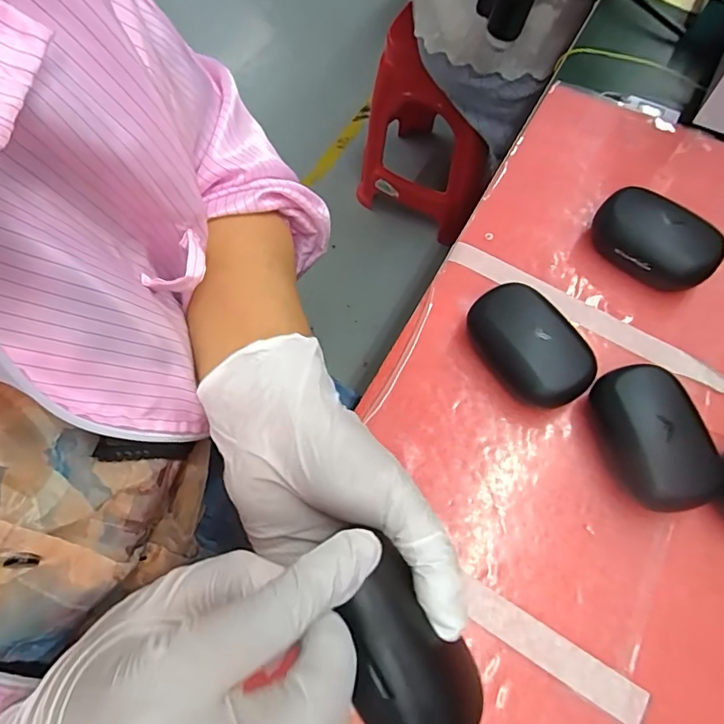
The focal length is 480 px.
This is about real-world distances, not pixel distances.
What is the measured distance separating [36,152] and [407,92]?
1033mm

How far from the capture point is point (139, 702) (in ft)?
0.425

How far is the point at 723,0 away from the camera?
462 mm

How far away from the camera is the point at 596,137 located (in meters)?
0.412

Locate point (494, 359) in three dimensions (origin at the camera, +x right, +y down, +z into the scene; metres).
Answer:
(0.085, -0.002, 0.308)

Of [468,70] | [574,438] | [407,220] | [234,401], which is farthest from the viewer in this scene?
[407,220]

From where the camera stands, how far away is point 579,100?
435 millimetres

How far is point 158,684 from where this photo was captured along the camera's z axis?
0.131 m

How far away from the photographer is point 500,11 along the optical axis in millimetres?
470

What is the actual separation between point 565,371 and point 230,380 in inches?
7.68

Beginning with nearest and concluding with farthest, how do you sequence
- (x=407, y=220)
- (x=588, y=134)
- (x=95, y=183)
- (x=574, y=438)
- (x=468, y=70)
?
(x=95, y=183) → (x=574, y=438) → (x=588, y=134) → (x=468, y=70) → (x=407, y=220)

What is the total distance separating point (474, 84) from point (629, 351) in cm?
77.2

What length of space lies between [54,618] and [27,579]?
20 mm

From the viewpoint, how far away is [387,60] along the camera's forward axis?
1037mm

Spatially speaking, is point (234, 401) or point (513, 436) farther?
point (513, 436)

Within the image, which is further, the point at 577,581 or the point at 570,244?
the point at 570,244

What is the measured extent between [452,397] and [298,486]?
151 mm

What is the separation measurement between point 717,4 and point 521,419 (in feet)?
1.548

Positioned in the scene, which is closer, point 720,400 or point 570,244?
point 720,400

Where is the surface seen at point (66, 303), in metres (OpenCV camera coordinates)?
(-0.103, -0.020, 0.171)

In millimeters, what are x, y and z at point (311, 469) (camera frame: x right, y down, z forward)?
(-20, 44, 195)

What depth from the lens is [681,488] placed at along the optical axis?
0.259 metres

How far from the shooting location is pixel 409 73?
99.8 cm
